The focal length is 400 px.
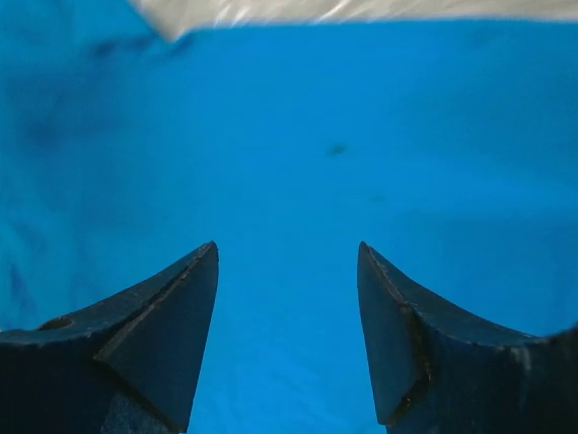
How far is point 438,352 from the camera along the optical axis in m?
0.063

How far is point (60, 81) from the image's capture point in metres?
0.354

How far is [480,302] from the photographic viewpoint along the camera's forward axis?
282mm

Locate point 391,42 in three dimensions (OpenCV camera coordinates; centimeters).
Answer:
(6.9, -11.8, 26.3)

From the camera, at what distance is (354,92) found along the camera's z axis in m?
0.278

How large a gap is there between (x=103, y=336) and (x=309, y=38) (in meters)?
0.261

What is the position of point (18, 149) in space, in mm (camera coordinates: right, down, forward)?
(-262, -65, 389)

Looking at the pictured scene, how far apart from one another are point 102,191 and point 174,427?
0.312 meters

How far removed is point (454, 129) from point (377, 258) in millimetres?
175

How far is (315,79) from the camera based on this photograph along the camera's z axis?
28.5 centimetres

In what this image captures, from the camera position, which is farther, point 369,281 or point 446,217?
point 446,217

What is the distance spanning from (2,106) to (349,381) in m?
0.406

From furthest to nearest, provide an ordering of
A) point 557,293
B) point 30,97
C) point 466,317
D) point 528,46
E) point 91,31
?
point 30,97 > point 91,31 > point 557,293 > point 528,46 > point 466,317

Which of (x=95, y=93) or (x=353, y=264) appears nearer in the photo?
(x=353, y=264)

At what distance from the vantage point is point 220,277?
35.1 centimetres

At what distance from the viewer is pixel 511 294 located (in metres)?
0.274

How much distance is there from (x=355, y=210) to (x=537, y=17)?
6.60 inches

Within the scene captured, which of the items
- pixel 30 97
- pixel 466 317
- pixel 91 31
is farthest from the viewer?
pixel 30 97

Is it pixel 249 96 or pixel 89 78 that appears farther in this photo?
pixel 89 78

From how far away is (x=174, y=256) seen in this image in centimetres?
36.2

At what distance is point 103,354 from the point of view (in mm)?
67

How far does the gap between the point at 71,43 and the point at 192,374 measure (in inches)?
12.90

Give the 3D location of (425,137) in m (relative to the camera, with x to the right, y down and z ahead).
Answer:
(0.094, -0.055, 0.269)
